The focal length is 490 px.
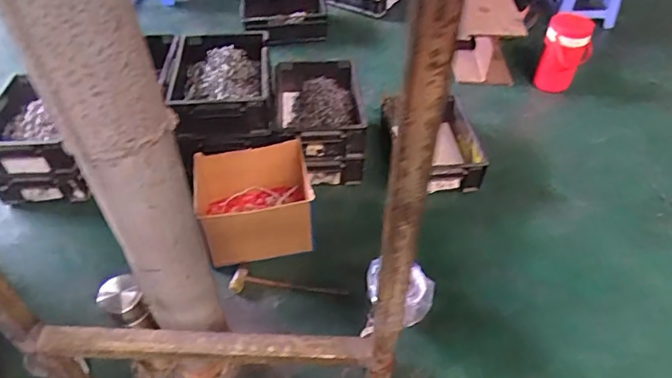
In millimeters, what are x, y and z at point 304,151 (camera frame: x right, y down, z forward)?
(-85, -101, 1318)

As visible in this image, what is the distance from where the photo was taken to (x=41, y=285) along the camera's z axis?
46.45 inches

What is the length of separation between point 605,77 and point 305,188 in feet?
4.211

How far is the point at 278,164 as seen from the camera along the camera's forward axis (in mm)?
1329

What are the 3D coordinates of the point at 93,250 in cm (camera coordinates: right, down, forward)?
(-63.7, 16.1, 128.4)

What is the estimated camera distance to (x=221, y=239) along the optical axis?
3.790 ft

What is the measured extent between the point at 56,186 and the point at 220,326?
74.2 centimetres

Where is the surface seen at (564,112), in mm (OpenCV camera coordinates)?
(802, -268, 1729)

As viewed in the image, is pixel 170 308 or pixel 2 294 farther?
pixel 170 308

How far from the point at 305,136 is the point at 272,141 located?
105 mm

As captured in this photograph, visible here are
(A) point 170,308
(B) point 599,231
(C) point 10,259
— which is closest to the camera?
(A) point 170,308

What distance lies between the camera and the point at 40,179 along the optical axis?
51.34 inches

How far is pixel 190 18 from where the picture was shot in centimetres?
222.6

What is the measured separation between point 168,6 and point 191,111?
1.191 meters

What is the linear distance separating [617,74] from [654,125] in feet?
0.921

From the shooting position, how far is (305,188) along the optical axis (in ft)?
4.540

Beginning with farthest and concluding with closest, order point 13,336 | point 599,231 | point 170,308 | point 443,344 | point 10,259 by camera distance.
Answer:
point 599,231 → point 10,259 → point 443,344 → point 170,308 → point 13,336

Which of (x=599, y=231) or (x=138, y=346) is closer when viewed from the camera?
(x=138, y=346)

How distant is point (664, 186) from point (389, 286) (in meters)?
1.335

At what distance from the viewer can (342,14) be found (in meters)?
2.003

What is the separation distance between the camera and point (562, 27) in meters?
1.616

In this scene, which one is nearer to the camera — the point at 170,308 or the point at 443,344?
the point at 170,308

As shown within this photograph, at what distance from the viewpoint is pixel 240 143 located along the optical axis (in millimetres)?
1275
